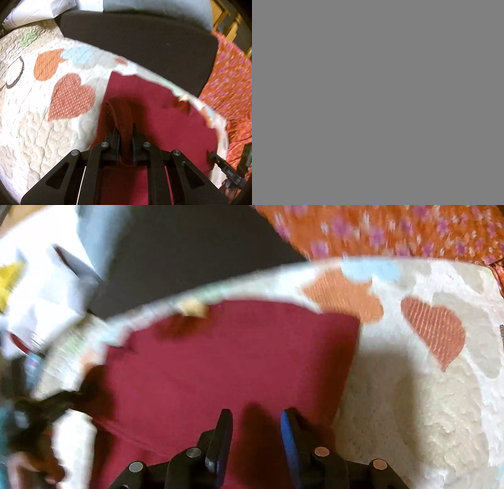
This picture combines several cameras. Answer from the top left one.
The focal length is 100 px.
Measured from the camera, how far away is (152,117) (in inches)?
6.39

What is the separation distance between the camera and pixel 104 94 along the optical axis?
0.586 ft

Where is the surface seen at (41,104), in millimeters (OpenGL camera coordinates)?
(-143, -2, -122)

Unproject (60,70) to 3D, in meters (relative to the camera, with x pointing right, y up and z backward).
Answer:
(-0.135, 0.070, -0.163)

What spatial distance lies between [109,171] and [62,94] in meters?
0.148

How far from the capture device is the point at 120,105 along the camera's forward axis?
0.117 metres

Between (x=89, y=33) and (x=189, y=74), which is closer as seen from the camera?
(x=89, y=33)

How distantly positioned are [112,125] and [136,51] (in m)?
0.232

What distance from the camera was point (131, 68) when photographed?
0.248 meters

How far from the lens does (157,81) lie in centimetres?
26.5

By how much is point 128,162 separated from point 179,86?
324mm

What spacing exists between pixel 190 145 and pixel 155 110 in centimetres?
12.6

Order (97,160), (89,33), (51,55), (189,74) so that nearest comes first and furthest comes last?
1. (97,160)
2. (51,55)
3. (89,33)
4. (189,74)

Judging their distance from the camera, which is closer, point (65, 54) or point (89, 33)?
point (65, 54)

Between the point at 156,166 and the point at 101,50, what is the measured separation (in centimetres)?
30.0

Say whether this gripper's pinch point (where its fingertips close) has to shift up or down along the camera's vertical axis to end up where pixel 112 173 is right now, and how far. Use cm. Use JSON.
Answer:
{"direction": "down", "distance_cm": 6.6}

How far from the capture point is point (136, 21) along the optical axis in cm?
19.9

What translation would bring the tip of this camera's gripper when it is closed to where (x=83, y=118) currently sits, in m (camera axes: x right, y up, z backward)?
(-0.066, 0.011, -0.015)

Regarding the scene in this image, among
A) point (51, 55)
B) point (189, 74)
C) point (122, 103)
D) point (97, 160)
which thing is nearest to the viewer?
point (97, 160)

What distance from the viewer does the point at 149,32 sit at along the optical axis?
0.702ft

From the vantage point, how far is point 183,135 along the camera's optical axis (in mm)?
177

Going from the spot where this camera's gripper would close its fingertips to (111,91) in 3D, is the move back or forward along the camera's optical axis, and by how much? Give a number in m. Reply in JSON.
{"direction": "forward", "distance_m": 0.033}

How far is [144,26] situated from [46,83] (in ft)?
0.918

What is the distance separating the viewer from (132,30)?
0.721 ft

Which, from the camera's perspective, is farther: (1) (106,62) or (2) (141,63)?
(2) (141,63)

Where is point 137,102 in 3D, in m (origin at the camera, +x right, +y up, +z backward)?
(0.022, 0.001, -0.167)

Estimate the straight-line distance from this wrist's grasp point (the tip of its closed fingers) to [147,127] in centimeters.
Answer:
4.2
